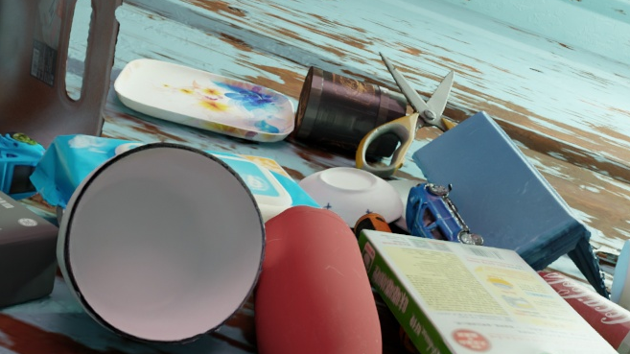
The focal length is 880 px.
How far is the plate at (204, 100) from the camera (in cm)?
96.2
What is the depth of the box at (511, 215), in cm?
81.8
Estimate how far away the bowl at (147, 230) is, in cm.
52.1
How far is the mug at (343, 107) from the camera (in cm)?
99.0
